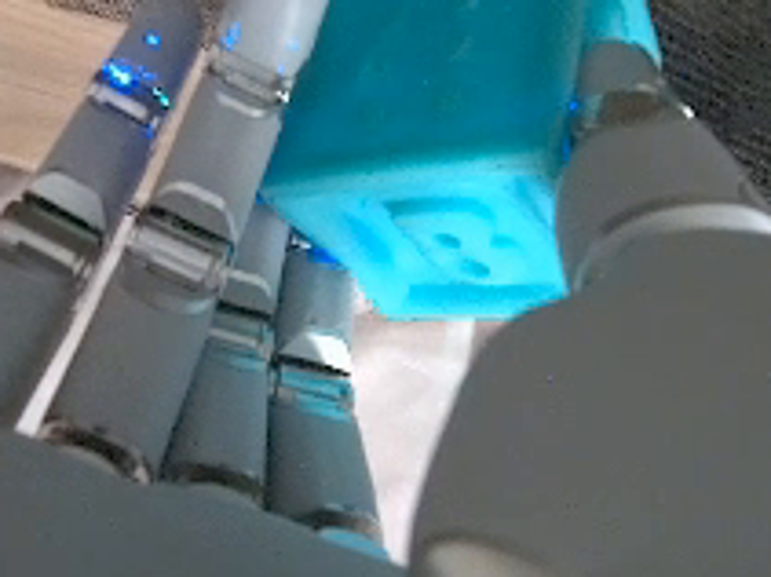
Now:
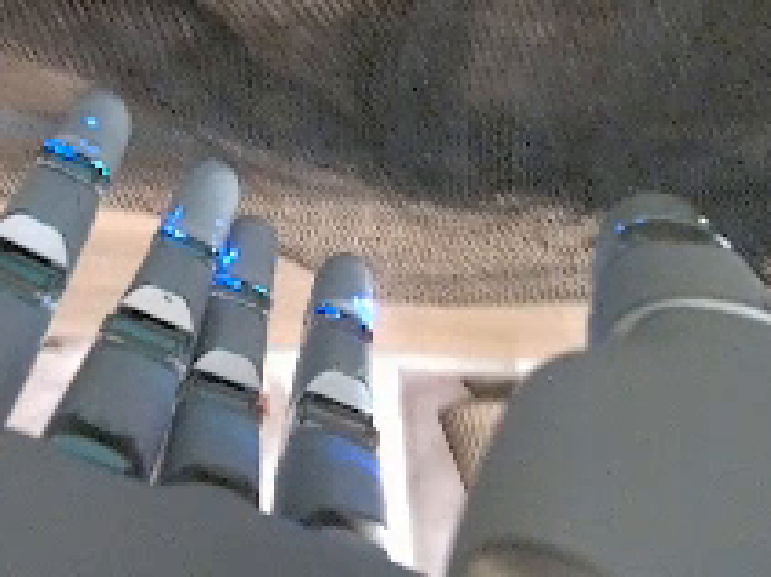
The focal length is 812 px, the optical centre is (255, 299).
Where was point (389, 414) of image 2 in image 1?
[456, 357]
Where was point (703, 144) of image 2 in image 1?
out of view
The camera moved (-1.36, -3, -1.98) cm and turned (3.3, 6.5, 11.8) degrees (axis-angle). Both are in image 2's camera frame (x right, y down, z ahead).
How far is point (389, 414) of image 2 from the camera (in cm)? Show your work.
In image 1: (456, 357)
Lens distortion: small, but non-square pixels can throw off triangulation
Estimated depth: about 57.3 cm
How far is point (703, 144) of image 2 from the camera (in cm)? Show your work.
In image 1: out of view, so can't triangulate
Estimated depth: about 30.8 cm
